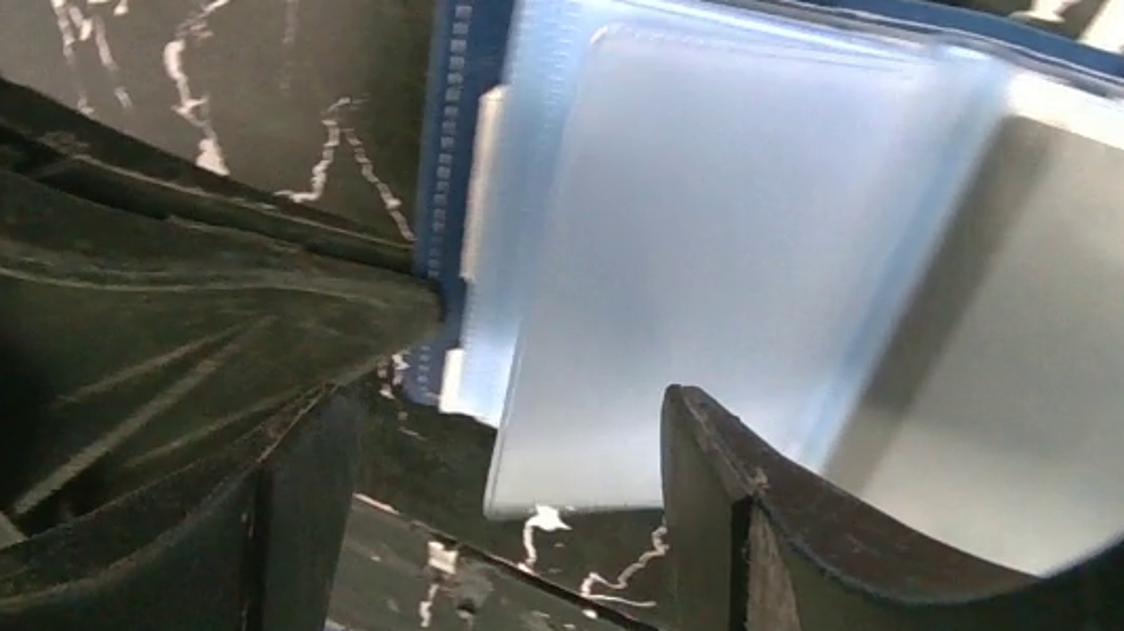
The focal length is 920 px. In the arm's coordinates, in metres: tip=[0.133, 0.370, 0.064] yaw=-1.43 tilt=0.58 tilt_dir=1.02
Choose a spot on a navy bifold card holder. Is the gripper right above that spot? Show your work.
Navy bifold card holder: at (1036, 271)
Spot straight below the gripper: (566, 333)
Gap right in the picture: about 0.073 m
Gap up in the picture: about 0.024 m
Picture right, in the arm's axes = (cos(yaw), sin(yaw)) = (cos(-1.43), sin(-1.43)) = (0.140, -0.990)
Picture up, in the arm's axes = (-sin(yaw), cos(yaw)) = (0.990, 0.140)
Move = gap right * picture right + gap up * picture up = 0.073 * (0.140, -0.990) + 0.024 * (0.990, 0.140) = (0.034, -0.069) m
Target = tip + move = (0.133, 0.370) + (0.034, -0.069) = (0.167, 0.301) m
Length of the move = sqrt(0.034^2 + (-0.069)^2) = 0.077 m
Lined up (within 0.02 m)? 0.077 >= 0.02, so no
